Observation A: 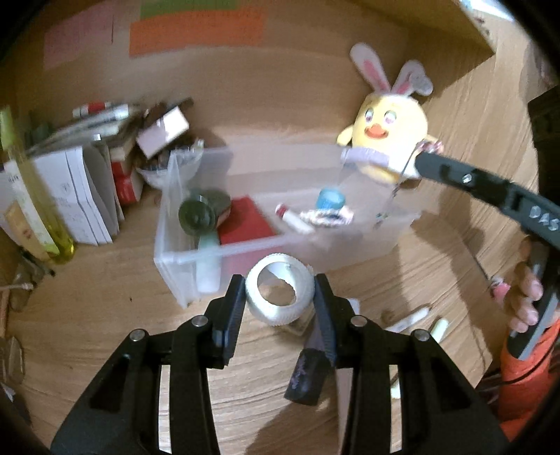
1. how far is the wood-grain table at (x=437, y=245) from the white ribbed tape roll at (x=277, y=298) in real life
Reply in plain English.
The white ribbed tape roll at (x=277, y=298) and the wood-grain table at (x=437, y=245) sit about 27.4 cm from each other.
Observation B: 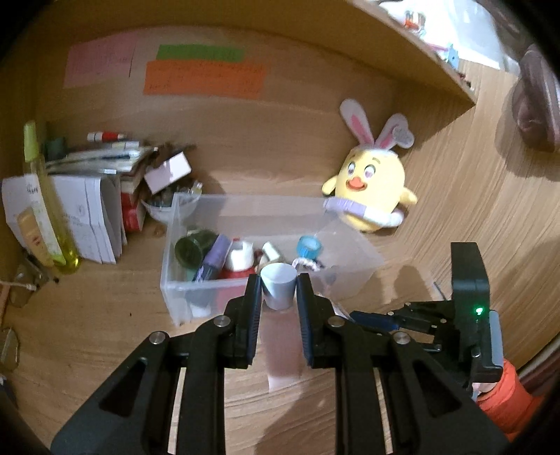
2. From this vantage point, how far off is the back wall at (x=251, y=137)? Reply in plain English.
From where the picture was taken, the back wall at (x=251, y=137) is about 37.7 cm away.
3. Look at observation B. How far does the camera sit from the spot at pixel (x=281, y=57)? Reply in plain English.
The z-distance from the camera to the spot at pixel (x=281, y=57) is 29.6 cm.
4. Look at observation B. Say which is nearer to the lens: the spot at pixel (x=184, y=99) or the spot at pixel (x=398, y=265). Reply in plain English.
For the spot at pixel (x=184, y=99) versus the spot at pixel (x=398, y=265), closer to the camera is the spot at pixel (x=184, y=99).
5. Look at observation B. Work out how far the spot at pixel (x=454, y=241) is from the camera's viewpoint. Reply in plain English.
The spot at pixel (x=454, y=241) appears at a camera distance of 31.0 cm.
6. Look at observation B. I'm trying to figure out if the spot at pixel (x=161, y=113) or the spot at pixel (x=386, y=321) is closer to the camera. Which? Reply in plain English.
Between the spot at pixel (x=161, y=113) and the spot at pixel (x=386, y=321), the one closer to the camera is the spot at pixel (x=386, y=321).
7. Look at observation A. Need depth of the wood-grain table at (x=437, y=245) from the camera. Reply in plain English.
The distance between the lens and the wood-grain table at (x=437, y=245) is 28.1 cm.
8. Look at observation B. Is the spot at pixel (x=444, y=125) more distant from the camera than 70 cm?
No
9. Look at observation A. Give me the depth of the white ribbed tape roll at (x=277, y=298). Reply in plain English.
Relative to the camera, the white ribbed tape roll at (x=277, y=298) sits at a depth of 20.1 cm.
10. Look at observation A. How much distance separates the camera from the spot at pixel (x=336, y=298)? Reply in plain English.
The range from the camera to the spot at pixel (x=336, y=298) is 9.4 cm.
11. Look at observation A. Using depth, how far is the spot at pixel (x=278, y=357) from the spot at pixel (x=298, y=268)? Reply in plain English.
Straight-line distance, the spot at pixel (x=278, y=357) to the spot at pixel (x=298, y=268): 9.6 cm.
